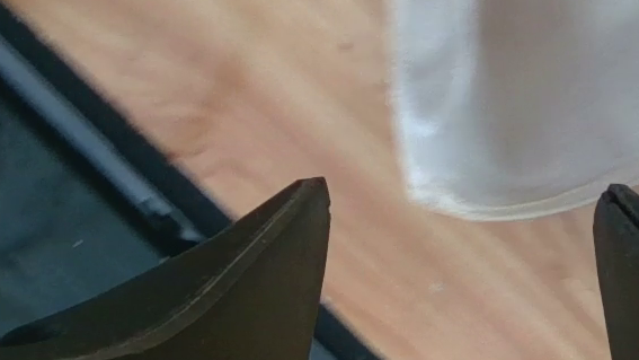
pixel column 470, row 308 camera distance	222 mm
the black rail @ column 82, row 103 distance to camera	276 mm
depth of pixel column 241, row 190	251 mm
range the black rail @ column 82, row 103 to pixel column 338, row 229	107 mm
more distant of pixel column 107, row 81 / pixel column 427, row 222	pixel column 107, row 81
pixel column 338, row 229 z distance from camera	236 mm
